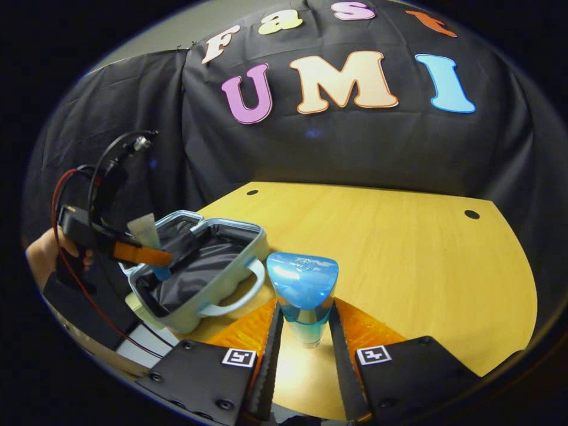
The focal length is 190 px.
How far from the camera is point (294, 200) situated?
0.70m

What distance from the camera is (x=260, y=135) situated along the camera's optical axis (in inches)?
31.24

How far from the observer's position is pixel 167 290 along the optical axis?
0.36m

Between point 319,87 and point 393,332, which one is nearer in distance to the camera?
point 393,332

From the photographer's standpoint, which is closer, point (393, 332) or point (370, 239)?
point (393, 332)

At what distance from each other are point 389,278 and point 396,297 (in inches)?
2.00

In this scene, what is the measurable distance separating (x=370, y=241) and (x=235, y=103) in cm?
86.8

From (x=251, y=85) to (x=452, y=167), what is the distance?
0.91 metres

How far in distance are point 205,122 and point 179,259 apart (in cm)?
85.2

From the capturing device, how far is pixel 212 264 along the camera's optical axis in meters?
0.44

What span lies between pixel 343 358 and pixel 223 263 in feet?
1.38

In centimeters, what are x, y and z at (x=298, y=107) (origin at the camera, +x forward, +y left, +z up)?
(64.5, -4.4, 47.0)

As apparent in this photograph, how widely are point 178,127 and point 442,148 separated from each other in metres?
1.32

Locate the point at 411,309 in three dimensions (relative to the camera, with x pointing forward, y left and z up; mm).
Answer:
(237, -218, -194)

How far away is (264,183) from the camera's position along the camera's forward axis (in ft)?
3.10

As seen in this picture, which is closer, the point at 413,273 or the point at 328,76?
the point at 413,273

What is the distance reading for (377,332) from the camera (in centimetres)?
7.6

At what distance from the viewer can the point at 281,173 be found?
33.92 inches

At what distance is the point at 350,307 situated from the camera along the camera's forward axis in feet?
0.37

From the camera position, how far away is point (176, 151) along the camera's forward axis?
0.94 m

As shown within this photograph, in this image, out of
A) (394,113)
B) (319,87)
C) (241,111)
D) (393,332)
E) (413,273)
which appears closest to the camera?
(393,332)

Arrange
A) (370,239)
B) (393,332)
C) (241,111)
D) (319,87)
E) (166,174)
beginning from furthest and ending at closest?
(166,174)
(241,111)
(319,87)
(370,239)
(393,332)

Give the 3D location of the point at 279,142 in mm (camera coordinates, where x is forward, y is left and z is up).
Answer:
(773, 25, 343)
